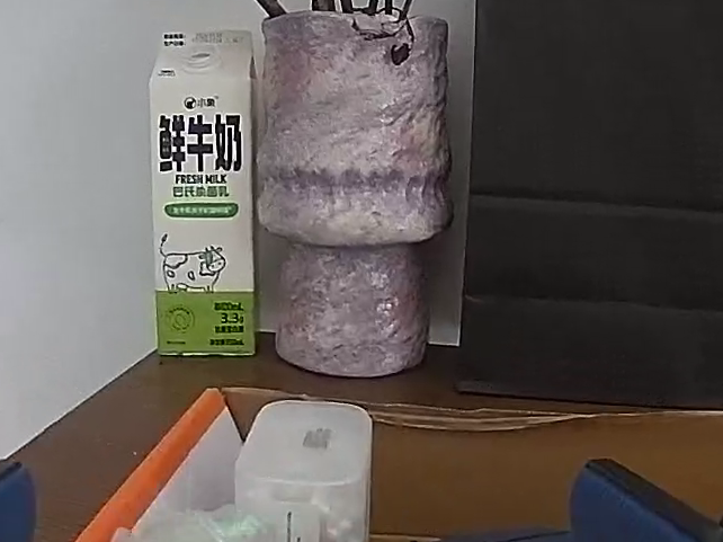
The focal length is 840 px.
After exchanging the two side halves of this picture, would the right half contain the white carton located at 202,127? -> yes
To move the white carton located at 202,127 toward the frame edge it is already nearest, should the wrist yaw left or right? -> right
